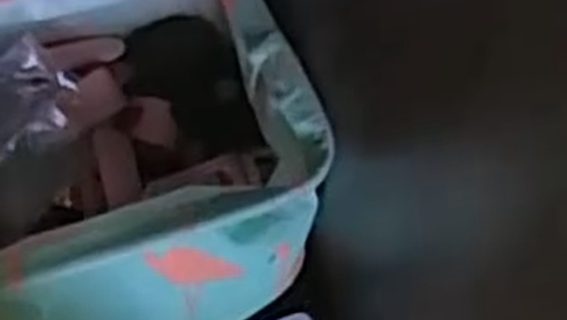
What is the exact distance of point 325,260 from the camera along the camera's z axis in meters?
0.541

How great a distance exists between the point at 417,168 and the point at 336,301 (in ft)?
0.278

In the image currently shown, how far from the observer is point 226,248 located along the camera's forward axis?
1.576 feet

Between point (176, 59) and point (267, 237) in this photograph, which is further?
point (176, 59)

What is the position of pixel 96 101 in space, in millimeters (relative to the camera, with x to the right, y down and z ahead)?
(-92, -29, 530)

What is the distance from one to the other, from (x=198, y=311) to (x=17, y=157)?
0.361 feet

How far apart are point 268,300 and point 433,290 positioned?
0.077 metres

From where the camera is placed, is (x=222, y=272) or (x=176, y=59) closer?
(x=222, y=272)

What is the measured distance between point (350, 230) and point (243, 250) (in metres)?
0.066

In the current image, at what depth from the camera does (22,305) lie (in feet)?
1.470

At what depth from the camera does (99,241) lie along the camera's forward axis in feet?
1.434

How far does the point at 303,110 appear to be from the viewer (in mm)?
476

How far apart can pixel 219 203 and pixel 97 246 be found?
0.054 m

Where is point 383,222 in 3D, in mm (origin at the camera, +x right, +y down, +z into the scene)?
(46, 29, 520)

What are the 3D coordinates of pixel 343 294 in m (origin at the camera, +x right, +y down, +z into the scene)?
(0.029, 0.066, 0.540)

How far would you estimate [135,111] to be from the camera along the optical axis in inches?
21.71

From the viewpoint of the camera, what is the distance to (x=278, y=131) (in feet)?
1.620

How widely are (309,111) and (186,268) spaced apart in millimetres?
89

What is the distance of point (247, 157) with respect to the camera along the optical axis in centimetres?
54.6

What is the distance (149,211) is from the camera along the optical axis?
446 mm
